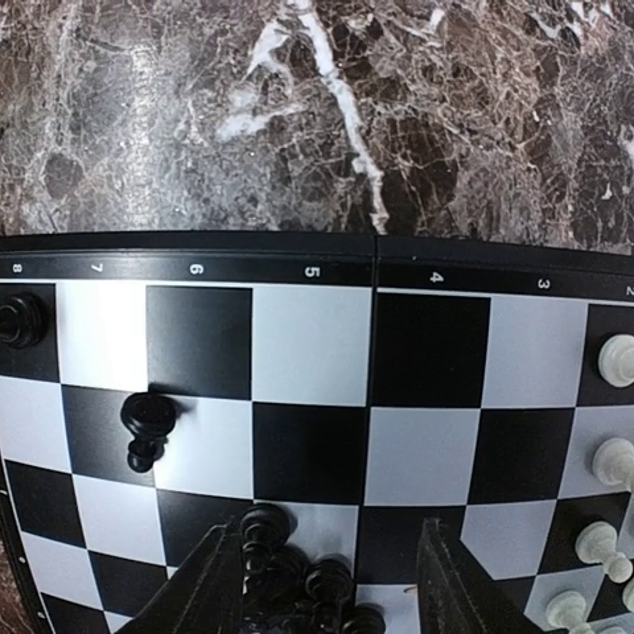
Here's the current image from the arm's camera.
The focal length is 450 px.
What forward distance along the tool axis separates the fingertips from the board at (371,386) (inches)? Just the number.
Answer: 1.6
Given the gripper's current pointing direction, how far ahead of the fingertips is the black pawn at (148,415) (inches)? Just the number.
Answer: 1.1
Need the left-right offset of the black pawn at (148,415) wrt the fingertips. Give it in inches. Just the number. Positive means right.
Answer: -1.9
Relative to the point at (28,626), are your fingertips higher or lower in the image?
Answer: higher
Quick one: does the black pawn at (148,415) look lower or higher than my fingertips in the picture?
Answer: higher
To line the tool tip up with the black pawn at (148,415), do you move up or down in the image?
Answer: up
